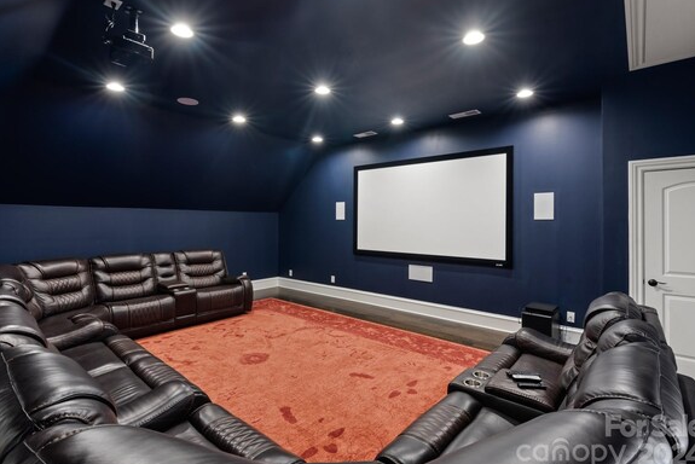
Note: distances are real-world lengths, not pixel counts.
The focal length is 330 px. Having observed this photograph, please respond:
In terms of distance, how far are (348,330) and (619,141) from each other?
3542 millimetres

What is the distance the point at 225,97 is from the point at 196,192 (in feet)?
7.96

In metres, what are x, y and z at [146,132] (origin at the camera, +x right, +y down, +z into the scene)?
(-2.64, -1.31, 4.23)

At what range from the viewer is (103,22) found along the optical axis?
7.22ft

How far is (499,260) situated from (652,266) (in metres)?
1.45

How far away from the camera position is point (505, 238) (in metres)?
4.18

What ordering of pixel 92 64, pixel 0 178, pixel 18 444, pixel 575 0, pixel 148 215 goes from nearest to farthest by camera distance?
1. pixel 18 444
2. pixel 575 0
3. pixel 92 64
4. pixel 0 178
5. pixel 148 215

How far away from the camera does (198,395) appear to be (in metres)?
1.70

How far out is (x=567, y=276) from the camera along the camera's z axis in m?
3.80

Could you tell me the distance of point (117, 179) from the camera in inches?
181

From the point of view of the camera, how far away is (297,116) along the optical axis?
14.1ft

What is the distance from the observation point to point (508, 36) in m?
2.44

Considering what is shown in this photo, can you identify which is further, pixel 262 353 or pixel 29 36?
pixel 262 353

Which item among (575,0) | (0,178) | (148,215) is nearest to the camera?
(575,0)

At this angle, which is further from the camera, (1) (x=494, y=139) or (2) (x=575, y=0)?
(1) (x=494, y=139)

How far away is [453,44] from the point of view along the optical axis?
2.53 m

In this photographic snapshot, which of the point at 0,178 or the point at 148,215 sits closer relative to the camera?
the point at 0,178

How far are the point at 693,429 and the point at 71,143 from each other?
18.2ft

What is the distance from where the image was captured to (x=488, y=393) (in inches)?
68.7

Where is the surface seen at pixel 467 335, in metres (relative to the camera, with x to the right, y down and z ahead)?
(1.47, 1.28, 4.07)

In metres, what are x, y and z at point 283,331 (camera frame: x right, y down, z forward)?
(-0.82, 1.26, 4.12)

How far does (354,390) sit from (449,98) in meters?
3.17

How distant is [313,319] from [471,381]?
3001 mm
